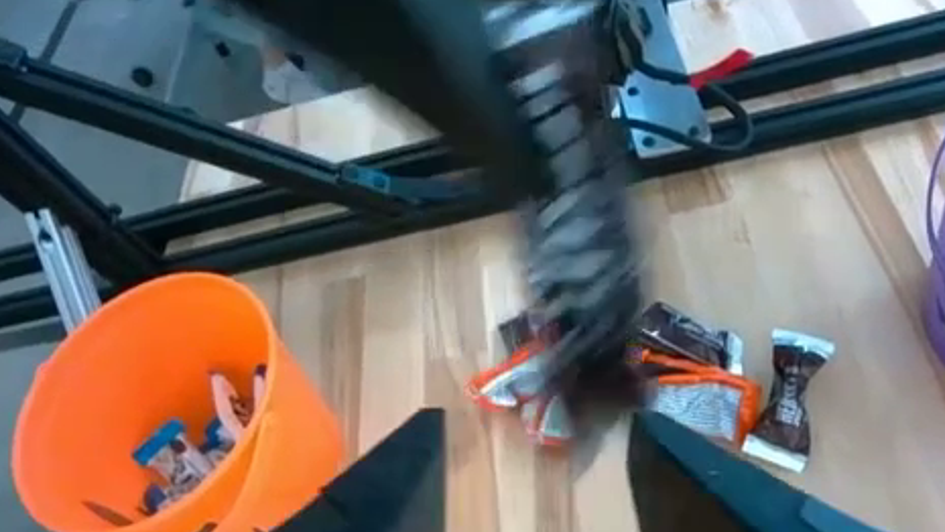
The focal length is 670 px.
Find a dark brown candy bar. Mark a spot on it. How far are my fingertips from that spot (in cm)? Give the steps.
Where the fingertips would meet: pixel (556, 448), depth: about 10.9 cm
Dark brown candy bar: pixel (777, 441), depth: about 33.9 cm
Forward = object depth - fingertip depth = 33.9 - 10.9 = 23.0 cm
Right of the fingertips: about 13.6 cm
Down from the fingertips: about 3.6 cm
Total distance = sqrt(forward^2 + right^2 + down^2) = sqrt(23.0^2 + 13.6^2 + 3.6^2) = 27.0 cm
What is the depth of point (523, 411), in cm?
39.1
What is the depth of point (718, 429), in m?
0.35
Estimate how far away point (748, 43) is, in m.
0.51
